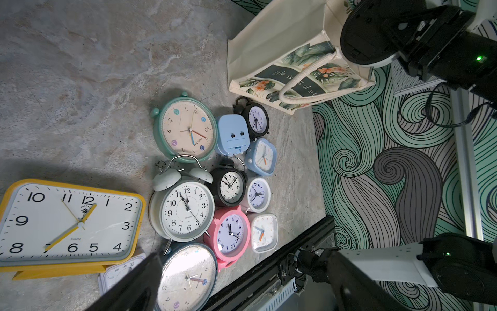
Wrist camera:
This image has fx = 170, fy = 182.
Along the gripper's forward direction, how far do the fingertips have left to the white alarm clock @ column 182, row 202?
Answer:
About 0.188 metres.
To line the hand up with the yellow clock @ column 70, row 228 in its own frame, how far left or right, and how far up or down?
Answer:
The in-plane displacement from the gripper axis to the yellow clock @ column 70, row 228 amounts to 0.236 metres to the left and 0.096 metres down.
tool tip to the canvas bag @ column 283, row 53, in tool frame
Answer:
Looks like 0.075 metres to the right, 0.106 metres up and 0.327 metres forward.
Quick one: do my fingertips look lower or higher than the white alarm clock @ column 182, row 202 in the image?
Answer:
In the image, the fingertips appear lower than the white alarm clock @ column 182, row 202.
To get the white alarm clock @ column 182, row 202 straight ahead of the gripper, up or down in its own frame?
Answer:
In the gripper's own frame, pointing straight at the white alarm clock @ column 182, row 202 requires the gripper to move down.
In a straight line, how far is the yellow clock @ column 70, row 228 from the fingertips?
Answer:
Around 0.276 metres, I'd say.
